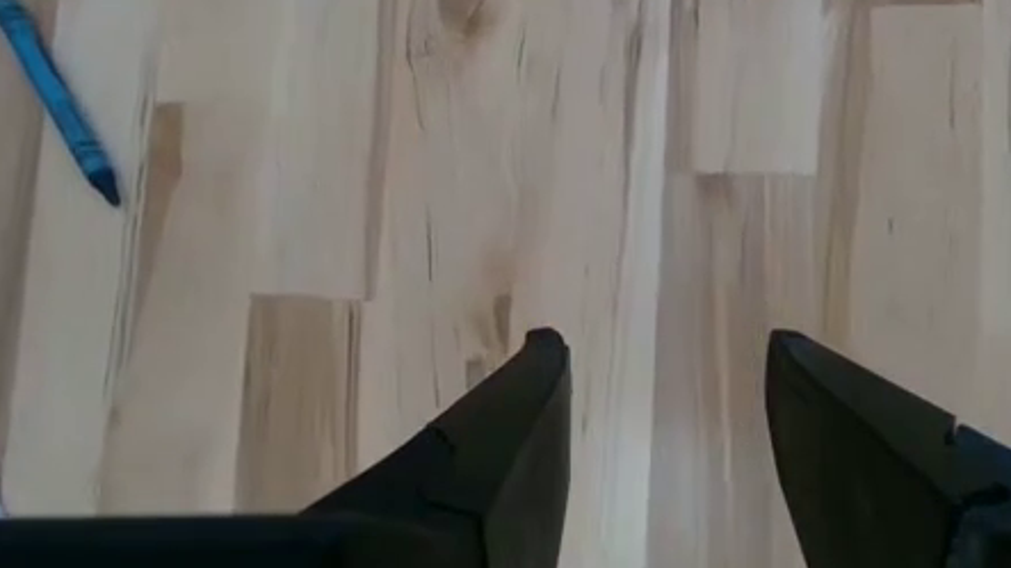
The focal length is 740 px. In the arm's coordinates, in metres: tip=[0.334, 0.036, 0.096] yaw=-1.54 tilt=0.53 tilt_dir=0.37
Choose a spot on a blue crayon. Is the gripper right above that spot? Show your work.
Blue crayon: at (14, 21)
Spot straight below the gripper: (719, 348)
Gap right in the image ≈ -0.243 m
Gap up in the image ≈ 0.114 m
Image right, in the arm's axes = (cos(yaw), sin(yaw)) = (cos(-1.54), sin(-1.54)) = (0.031, -1.000)
Image up, in the arm's axes = (-sin(yaw), cos(yaw)) = (1.000, 0.031)
Move = gap right × image right + gap up × image up = -0.243 × (0.031, -1.000) + 0.114 × (1.000, 0.031) = (0.106, 0.247) m
New position = tip + move = (0.334, 0.036) + (0.106, 0.247) = (0.440, 0.283) m
Length of the move = √(0.106² + 0.247²) = 0.269 m
Lined up (within 0.02 m)? 0.269 ≥ 0.02, so no
